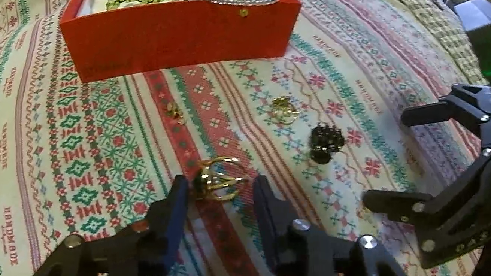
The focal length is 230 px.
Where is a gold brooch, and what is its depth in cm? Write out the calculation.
Pixel: (209, 180)
Opposite edges: (195, 176), (245, 181)
Apparent span = √((245 - 195)² + (181 - 176)²) = 50 px
Actual span ≈ 2.8 cm
Distance = focal length × actual span / apparent span = 230 × 2.8 / 50 = 12.9 cm
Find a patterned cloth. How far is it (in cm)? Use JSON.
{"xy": [38, 155], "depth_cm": 11.7}
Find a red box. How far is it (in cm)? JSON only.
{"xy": [165, 35], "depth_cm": 14.7}
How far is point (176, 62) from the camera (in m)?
0.170
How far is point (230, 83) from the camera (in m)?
0.167
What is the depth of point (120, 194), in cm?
11.5
